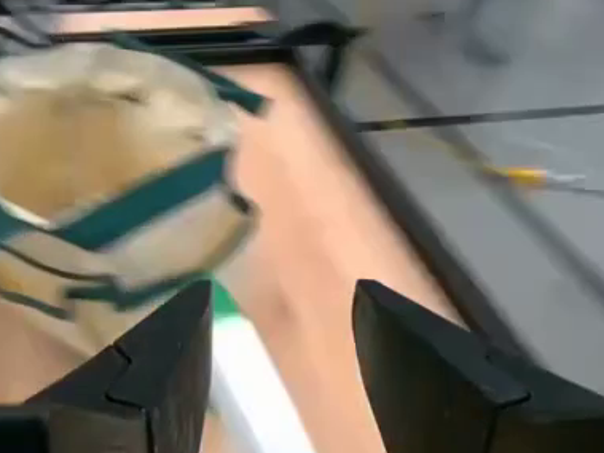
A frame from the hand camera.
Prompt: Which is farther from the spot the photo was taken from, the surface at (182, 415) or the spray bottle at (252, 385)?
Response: The spray bottle at (252, 385).

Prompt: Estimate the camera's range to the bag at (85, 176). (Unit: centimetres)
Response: 36.1 centimetres.

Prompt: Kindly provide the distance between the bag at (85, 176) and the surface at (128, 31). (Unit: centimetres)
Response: 34.5 centimetres.

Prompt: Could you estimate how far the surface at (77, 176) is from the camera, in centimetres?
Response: 35.8 centimetres.

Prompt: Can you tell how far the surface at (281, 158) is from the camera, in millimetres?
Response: 494 millimetres.

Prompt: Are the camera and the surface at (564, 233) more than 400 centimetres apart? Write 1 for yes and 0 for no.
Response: 0

